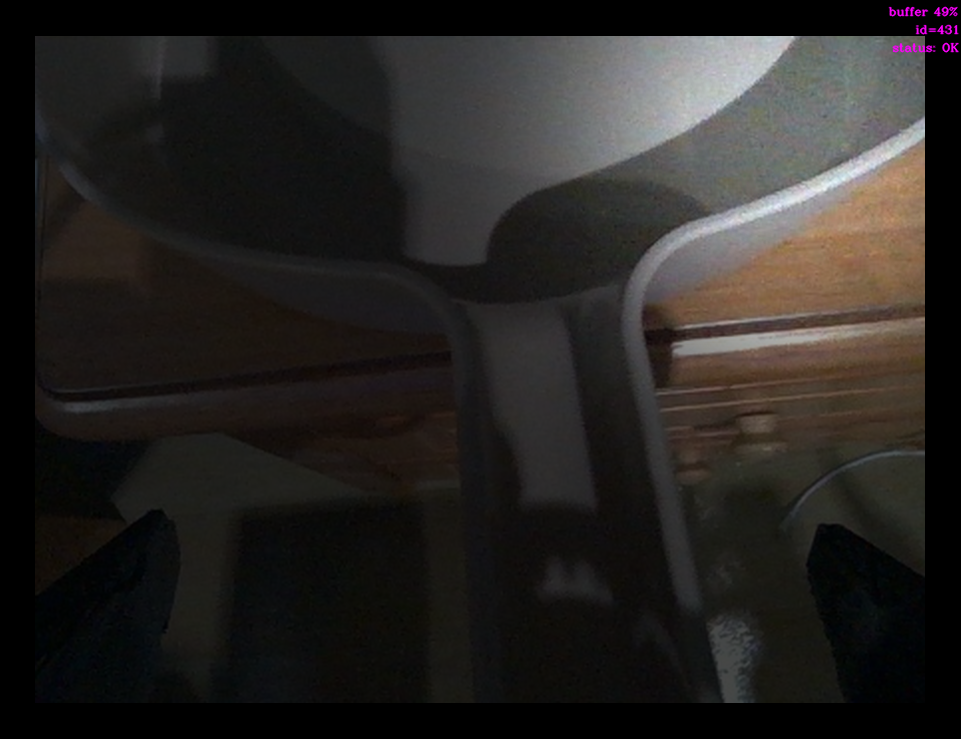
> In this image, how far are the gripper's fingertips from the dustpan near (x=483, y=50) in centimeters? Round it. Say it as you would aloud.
sixteen centimetres
